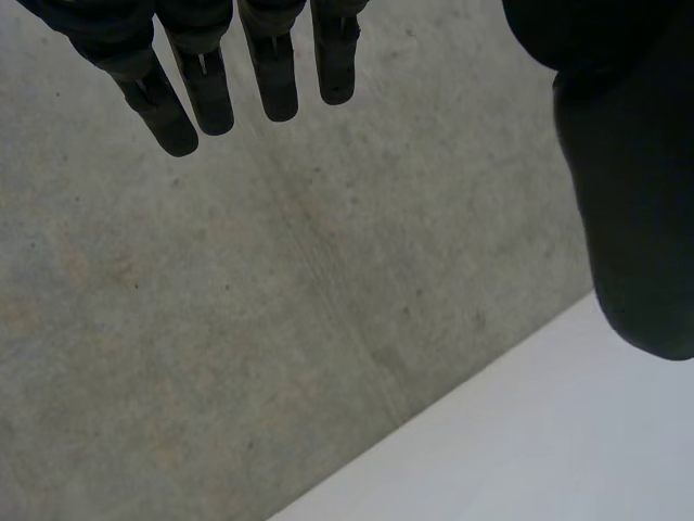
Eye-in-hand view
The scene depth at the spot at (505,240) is 30.8 inches.
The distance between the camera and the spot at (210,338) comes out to 24.1 inches.
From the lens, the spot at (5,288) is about 21.8 inches away.
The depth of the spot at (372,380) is 26.4 inches.
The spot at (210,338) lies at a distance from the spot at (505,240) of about 21.2 inches.
